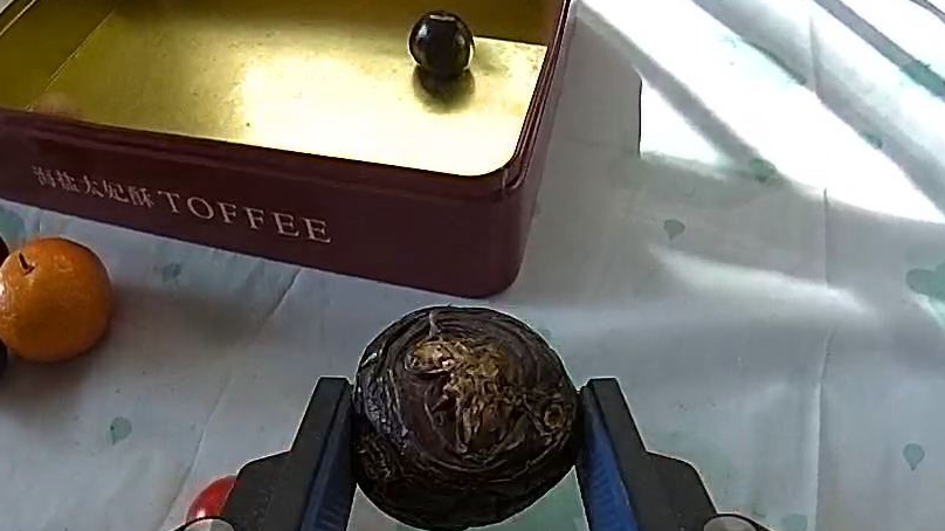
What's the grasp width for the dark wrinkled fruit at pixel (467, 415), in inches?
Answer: Maybe 1.4in.
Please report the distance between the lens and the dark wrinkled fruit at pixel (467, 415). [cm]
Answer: Depth: 10.4cm.
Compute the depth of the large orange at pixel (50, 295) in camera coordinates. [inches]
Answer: About 7.5in from the camera.
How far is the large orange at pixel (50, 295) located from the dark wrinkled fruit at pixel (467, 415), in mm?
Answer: Around 152mm.
